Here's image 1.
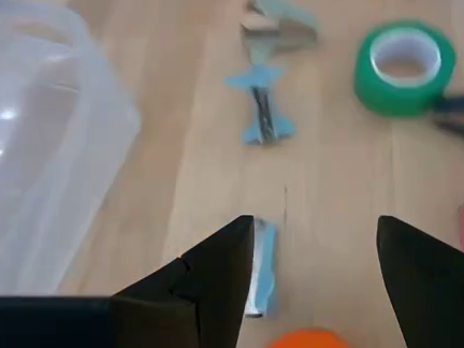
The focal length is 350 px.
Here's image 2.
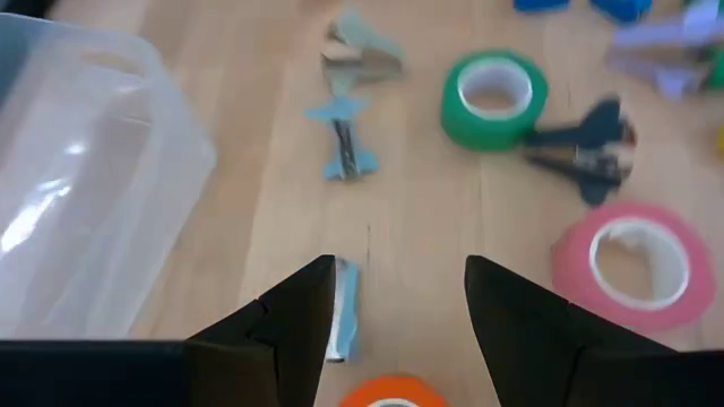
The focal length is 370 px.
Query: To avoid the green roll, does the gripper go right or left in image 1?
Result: left
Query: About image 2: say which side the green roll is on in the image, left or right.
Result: right
